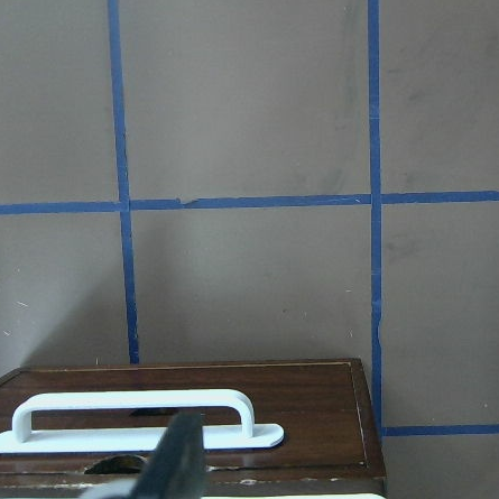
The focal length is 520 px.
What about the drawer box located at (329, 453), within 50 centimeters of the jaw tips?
yep
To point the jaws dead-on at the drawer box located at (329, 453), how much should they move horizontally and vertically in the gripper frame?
left 0.6 centimeters and down 10.9 centimeters
